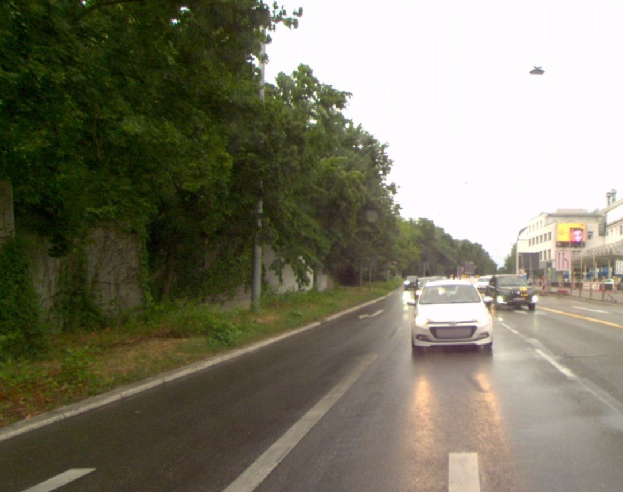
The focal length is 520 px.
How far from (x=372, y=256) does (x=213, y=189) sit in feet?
103

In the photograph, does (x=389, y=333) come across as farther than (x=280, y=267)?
No

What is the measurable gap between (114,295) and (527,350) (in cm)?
1038

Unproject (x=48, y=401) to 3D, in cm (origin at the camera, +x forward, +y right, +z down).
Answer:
(820, -343, 218)

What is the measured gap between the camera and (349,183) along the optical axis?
2902cm

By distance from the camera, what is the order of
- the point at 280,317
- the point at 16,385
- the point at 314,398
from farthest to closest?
1. the point at 280,317
2. the point at 16,385
3. the point at 314,398

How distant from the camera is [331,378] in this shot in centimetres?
914

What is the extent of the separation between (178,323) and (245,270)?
5.79 meters

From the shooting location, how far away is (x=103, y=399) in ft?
27.4

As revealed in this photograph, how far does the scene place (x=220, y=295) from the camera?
20181 mm

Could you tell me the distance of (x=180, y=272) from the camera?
19584mm

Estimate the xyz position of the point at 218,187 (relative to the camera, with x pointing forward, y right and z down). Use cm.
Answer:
(1575, -229, -156)

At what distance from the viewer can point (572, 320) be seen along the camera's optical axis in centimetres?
1625

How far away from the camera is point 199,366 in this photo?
10718 mm

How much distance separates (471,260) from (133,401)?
70.0m

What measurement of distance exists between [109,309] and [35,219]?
254cm

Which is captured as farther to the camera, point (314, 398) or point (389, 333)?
point (389, 333)

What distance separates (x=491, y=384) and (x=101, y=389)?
233 inches

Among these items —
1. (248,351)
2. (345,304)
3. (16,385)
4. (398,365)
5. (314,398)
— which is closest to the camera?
(314,398)

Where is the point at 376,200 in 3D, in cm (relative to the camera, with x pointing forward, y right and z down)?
(3570, 472, -308)

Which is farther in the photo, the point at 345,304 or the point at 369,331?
the point at 345,304

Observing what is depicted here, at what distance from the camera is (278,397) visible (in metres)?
8.02

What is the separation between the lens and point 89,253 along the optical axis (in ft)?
48.1
